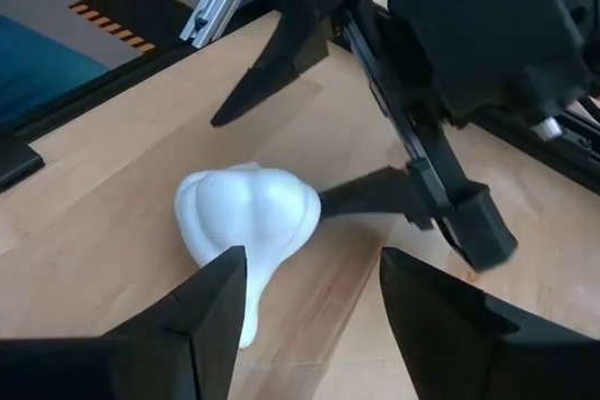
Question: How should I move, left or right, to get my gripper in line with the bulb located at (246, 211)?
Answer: left

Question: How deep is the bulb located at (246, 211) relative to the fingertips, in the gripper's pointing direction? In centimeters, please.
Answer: approx. 3.0 cm

